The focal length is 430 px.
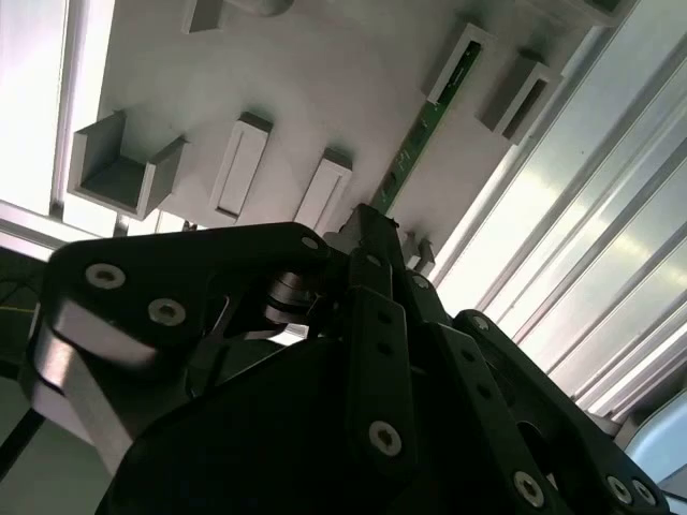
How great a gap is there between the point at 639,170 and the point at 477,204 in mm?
92

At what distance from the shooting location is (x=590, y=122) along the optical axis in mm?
227

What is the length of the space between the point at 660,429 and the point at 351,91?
323 millimetres

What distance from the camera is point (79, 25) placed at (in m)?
0.209

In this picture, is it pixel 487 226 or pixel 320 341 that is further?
pixel 487 226

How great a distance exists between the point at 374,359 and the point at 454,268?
208mm

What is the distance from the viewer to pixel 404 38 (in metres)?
0.202

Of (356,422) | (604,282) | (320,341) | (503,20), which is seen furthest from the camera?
(604,282)

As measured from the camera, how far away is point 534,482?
67 mm

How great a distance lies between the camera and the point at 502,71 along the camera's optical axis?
0.681ft

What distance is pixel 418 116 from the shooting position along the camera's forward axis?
0.720 feet

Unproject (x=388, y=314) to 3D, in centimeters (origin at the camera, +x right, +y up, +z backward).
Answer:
(1.1, -1.4, -9.7)

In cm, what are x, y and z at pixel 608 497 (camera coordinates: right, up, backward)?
(4.9, -4.5, -7.8)

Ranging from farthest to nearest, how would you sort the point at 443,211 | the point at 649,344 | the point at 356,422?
the point at 649,344, the point at 443,211, the point at 356,422

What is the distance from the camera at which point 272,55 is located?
0.206m

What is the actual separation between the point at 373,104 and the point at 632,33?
0.130 metres

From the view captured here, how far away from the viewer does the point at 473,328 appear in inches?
4.68

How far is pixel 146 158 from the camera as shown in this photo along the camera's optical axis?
0.236 meters

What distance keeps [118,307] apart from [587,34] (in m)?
0.238

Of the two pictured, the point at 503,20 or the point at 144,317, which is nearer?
the point at 144,317

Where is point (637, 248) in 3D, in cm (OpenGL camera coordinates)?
(18.6, 0.4, -26.6)

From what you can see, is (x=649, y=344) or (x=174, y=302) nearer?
(x=174, y=302)

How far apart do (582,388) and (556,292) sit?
104mm
